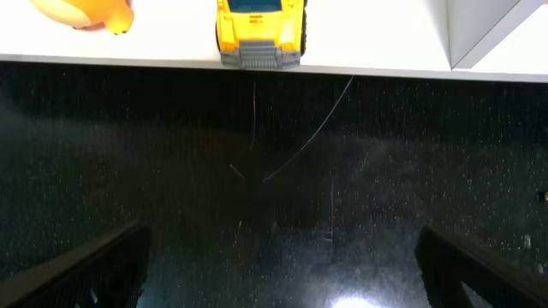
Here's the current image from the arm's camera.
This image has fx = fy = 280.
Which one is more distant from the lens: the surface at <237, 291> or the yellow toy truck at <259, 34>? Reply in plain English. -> Looks like the surface at <237, 291>.
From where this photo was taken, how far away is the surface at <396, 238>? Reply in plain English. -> The depth is 259 mm.
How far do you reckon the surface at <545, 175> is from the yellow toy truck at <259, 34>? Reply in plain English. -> Estimated: 298 mm.
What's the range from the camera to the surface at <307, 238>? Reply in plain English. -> I'd say 267 mm.
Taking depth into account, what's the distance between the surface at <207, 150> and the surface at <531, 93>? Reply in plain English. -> Close to 340 mm.
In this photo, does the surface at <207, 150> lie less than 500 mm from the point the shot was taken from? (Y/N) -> Y
